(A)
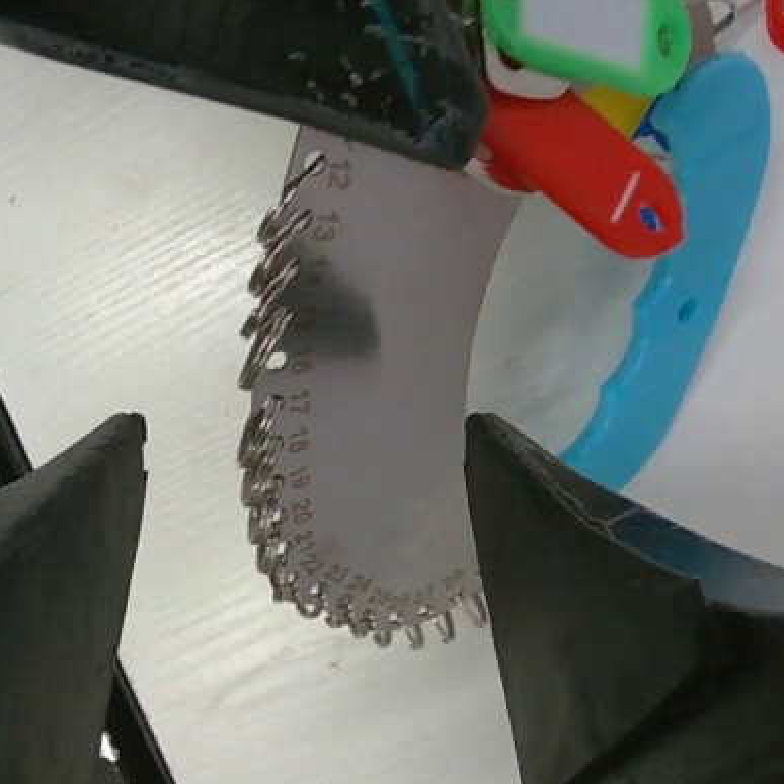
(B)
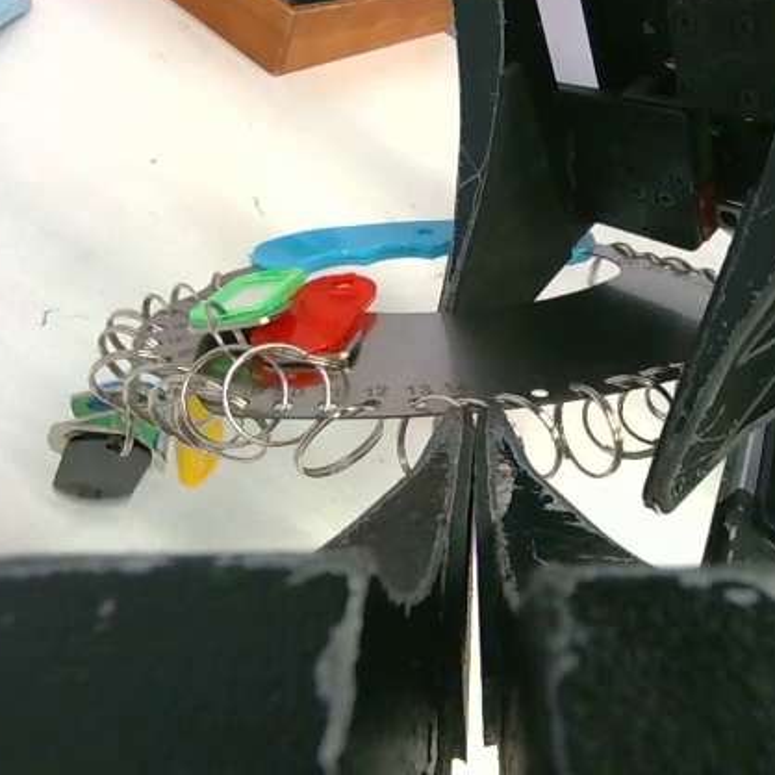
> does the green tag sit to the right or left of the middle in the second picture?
left
